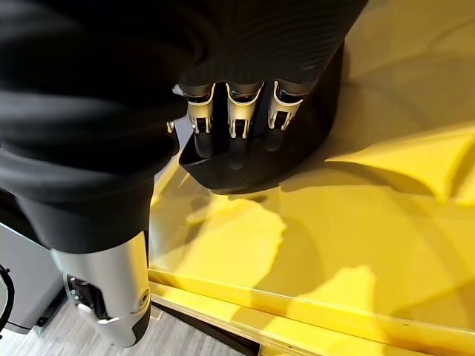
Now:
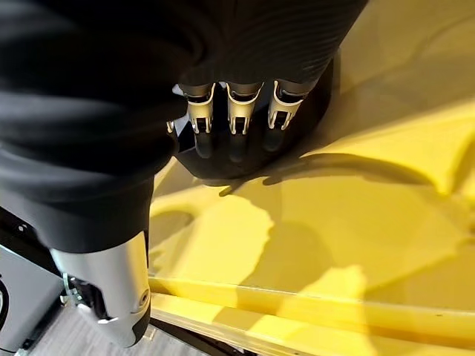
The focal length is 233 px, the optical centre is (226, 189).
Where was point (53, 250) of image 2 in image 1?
on the gripper
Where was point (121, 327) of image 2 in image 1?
on the gripper
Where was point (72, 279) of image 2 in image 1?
on the gripper
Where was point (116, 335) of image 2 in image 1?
on the gripper
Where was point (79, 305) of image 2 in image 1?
on the gripper
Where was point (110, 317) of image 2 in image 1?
on the gripper
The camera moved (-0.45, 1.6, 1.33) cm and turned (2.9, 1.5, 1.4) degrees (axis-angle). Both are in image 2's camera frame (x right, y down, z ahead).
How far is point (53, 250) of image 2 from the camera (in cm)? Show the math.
In image 1: it moves with the camera, so can't triangulate
Depth by eye: about 6.8 cm
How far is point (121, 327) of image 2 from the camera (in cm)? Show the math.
In image 1: it moves with the camera, so can't triangulate
Depth by eye: about 9.0 cm
